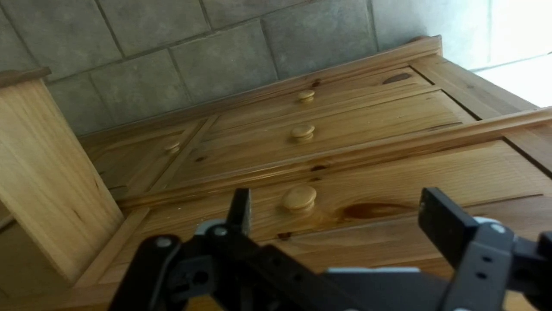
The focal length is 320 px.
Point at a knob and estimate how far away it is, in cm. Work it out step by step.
Location: (299, 199)
Edges: (281, 201), (316, 194)
Size in the image = √((316 - 281)² + (201 - 194)²) = 36 px
Actual size ≈ 4.4 cm
Depth = focal length × actual size / size in the image = 320 × 4.4 / 36 = 39.1 cm
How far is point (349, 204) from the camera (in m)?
0.378
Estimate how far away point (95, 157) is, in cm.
91.9
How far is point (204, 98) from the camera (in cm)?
105.5
